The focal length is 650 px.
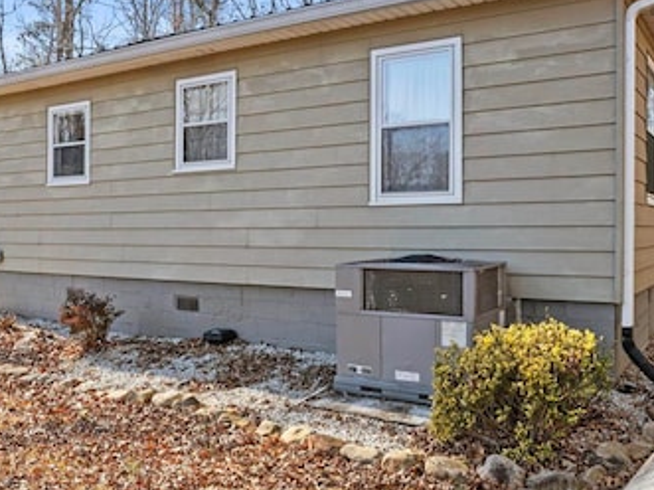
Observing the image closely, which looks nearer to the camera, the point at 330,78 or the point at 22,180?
the point at 330,78

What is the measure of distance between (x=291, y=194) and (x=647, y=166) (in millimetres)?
3387

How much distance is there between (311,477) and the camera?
146 inches

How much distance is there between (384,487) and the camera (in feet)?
11.6

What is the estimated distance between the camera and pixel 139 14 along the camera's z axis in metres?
17.0

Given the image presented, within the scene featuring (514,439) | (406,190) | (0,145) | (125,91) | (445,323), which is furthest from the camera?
(0,145)

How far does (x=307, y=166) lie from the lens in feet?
20.5

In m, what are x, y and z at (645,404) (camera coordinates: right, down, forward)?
(2.26, 1.12, 4.57)

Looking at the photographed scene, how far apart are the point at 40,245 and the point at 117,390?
402 centimetres

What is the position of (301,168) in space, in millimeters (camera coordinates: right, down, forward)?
(-240, -742, 6290)

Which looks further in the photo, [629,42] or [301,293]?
[301,293]

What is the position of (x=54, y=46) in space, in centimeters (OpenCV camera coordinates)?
(-677, -497, 1637)

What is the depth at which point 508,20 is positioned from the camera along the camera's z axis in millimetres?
5074

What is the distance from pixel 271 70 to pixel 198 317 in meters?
2.80

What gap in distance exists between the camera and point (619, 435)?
13.2 ft

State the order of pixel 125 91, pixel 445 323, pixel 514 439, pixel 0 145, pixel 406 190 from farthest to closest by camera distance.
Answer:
1. pixel 0 145
2. pixel 125 91
3. pixel 406 190
4. pixel 445 323
5. pixel 514 439

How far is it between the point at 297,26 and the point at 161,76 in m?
2.15

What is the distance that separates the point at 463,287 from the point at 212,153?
351cm

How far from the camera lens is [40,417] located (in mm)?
4878

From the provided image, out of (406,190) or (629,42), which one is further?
(406,190)

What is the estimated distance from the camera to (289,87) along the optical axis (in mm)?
6329

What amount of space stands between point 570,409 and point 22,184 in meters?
7.77

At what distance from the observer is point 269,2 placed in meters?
16.9
